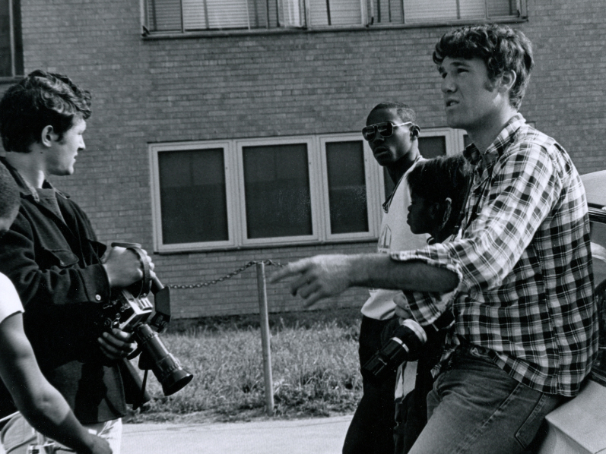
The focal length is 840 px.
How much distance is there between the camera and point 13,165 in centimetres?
261

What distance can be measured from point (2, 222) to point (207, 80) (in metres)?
8.70

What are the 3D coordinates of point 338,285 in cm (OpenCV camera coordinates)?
(7, 12, 168)

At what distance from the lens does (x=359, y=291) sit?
10382 mm

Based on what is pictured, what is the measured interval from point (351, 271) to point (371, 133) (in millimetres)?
1957

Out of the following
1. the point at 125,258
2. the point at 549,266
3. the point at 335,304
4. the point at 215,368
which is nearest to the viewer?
the point at 549,266

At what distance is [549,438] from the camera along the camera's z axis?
2016 millimetres

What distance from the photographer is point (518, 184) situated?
1.89 meters

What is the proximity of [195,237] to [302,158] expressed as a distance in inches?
66.2

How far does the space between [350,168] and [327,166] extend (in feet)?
0.99

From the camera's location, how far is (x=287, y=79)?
10.6 meters

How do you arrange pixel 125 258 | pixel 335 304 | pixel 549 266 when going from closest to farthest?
pixel 549 266
pixel 125 258
pixel 335 304

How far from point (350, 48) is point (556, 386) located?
898cm

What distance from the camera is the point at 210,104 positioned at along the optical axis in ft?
34.8

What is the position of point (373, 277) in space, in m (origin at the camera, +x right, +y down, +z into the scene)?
(0.14, 0.10, 1.71)

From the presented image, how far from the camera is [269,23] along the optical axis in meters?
10.7

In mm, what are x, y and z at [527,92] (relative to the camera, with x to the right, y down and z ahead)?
(2792, -1680, 10445)

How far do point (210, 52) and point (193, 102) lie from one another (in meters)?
0.68

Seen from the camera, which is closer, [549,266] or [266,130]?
[549,266]

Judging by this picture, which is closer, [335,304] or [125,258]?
[125,258]

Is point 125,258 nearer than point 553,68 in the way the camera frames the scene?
Yes

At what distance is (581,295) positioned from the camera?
2.02m

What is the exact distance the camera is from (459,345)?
2.15 metres
